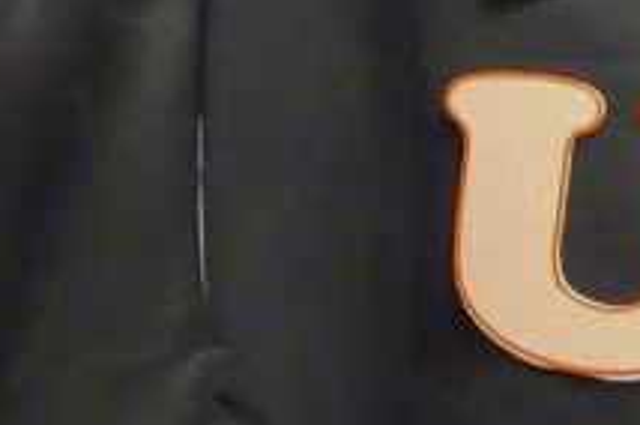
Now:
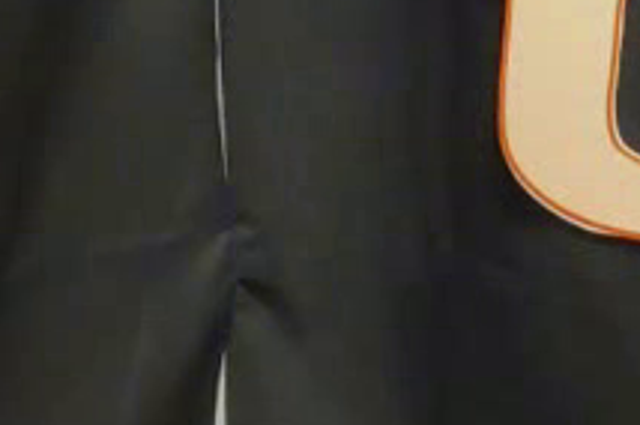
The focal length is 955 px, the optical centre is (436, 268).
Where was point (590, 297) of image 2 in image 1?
[534, 424]
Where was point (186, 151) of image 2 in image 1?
[169, 271]
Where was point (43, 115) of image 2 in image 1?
[37, 240]
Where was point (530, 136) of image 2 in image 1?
[482, 276]
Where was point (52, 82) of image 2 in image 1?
[46, 210]
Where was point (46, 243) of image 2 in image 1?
[36, 356]
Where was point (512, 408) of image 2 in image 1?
out of view
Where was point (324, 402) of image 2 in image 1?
out of view
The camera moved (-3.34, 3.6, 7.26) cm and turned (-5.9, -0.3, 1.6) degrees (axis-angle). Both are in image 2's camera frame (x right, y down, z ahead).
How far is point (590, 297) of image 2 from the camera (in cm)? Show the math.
Same point in image 1: (534, 424)
Lens distortion: too large to triangulate
Estimated depth ≈ 79.5 cm
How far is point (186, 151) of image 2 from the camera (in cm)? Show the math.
Same point in image 1: (169, 271)
Lens distortion: too large to triangulate
Estimated depth ≈ 82.7 cm
